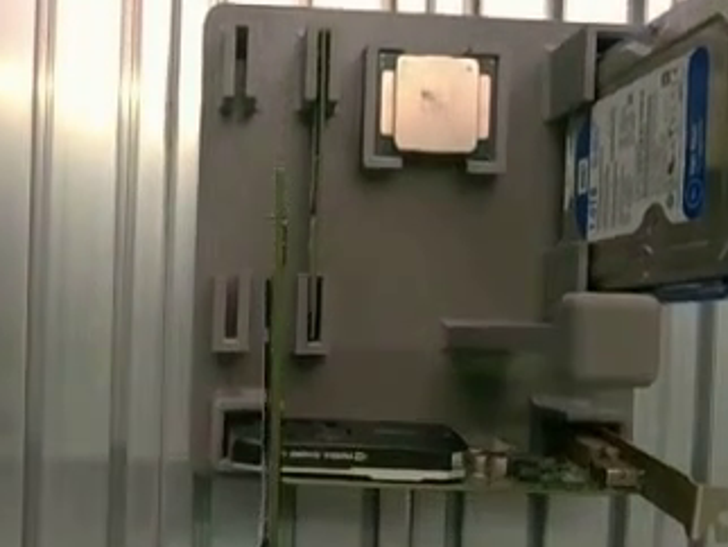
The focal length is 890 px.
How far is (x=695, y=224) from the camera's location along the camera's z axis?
0.32 m

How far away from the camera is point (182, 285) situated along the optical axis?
408mm

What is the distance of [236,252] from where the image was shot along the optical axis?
40.7cm

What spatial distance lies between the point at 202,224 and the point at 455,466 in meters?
0.16

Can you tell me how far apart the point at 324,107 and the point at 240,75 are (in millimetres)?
40

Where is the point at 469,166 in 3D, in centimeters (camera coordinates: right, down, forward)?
(4.6, -4.8, 41.9)

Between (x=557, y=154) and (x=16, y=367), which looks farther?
(x=557, y=154)

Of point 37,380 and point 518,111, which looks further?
point 518,111

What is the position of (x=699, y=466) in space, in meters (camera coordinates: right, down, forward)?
(0.161, 0.095, 0.450)

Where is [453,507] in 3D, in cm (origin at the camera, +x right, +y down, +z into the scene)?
(4.2, 11.2, 42.6)

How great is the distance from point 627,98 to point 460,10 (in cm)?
10.3

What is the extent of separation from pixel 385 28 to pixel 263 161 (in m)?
0.08

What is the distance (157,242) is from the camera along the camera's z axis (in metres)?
0.41

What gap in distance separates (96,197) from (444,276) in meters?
0.17

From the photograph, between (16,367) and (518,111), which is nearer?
(16,367)

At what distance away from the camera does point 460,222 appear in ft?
1.40

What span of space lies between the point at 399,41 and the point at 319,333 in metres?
0.14

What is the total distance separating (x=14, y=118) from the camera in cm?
40.0

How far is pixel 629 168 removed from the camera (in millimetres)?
371

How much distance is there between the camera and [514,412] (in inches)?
16.73

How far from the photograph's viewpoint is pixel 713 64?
0.32 m
